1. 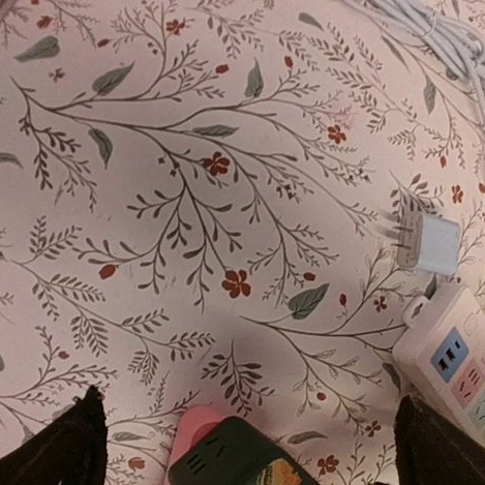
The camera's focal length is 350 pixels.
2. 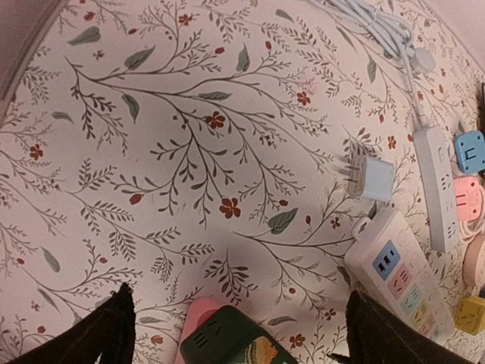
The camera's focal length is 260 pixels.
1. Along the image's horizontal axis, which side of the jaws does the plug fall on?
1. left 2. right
2.
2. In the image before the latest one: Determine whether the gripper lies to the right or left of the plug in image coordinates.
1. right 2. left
2.
